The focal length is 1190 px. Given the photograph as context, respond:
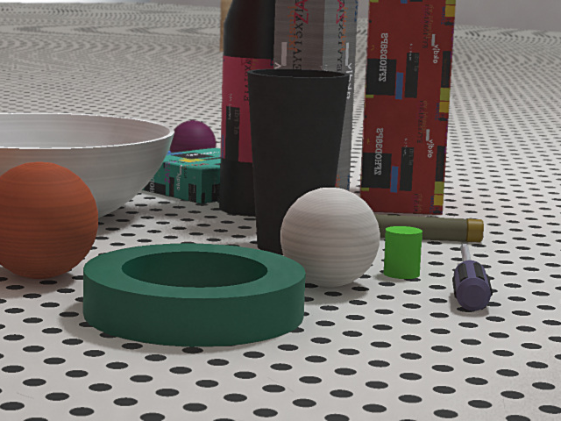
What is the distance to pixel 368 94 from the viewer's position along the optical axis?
885 millimetres

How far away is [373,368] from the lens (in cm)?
54.4

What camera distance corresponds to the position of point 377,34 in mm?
876

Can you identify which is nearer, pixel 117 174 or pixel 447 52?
pixel 117 174

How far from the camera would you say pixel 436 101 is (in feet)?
2.896

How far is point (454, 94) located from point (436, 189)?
0.955 metres

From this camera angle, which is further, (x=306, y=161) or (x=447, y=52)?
(x=447, y=52)

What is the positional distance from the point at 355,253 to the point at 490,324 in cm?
8.5

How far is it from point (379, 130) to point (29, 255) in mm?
332

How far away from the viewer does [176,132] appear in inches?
41.68

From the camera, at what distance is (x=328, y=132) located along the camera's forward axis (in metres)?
0.740

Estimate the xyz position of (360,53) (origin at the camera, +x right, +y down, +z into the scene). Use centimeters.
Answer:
(18.2, -35.7, 270.3)

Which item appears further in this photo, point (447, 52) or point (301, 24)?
point (447, 52)

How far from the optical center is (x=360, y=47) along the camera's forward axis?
289.5cm

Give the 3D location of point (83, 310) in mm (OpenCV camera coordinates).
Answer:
(-101, 51, 608)

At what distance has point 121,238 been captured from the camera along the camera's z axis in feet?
2.583

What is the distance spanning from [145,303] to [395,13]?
39.0 cm
